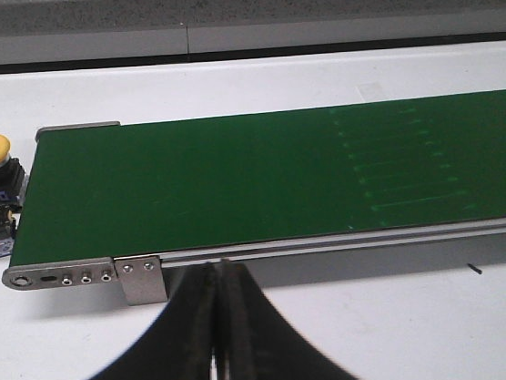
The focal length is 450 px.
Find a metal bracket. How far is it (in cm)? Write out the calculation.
Pixel: (138, 272)
Edges: (122, 283), (162, 275)
Span in pixels = √((162 - 122)² + (283 - 275)²) = 41 px
Physical span ≈ 3.3 cm
Depth = focal length · physical span / span in pixels = 450 · 3.3 / 41 = 36.2 cm
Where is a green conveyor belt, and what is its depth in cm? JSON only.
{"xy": [185, 184], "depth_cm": 37.8}
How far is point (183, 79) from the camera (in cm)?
59.4
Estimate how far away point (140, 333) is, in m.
0.368
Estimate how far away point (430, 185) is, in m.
0.369
